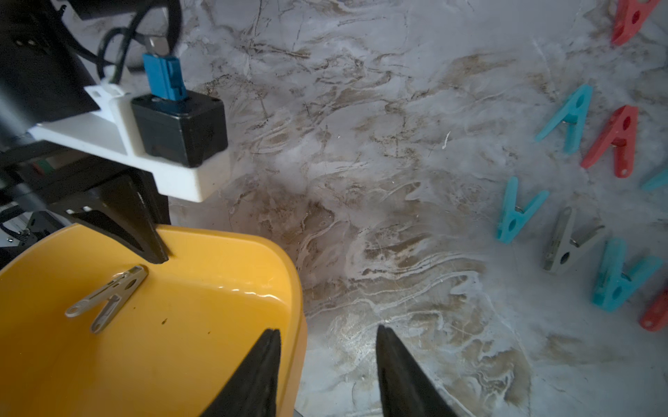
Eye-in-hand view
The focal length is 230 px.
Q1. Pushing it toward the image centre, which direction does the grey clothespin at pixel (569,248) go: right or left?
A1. left

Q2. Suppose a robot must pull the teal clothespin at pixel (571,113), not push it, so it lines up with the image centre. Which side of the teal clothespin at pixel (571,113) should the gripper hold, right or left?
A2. left

